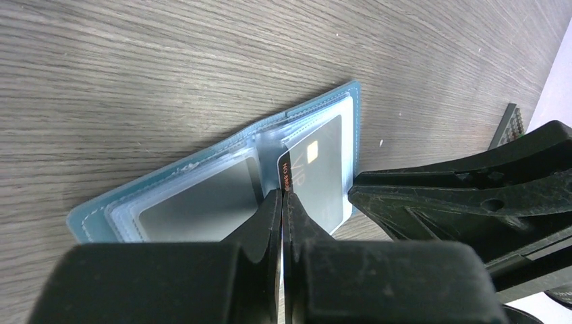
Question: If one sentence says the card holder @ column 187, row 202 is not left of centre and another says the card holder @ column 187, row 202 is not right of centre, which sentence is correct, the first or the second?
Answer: the second

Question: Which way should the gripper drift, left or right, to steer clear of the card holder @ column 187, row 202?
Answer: right

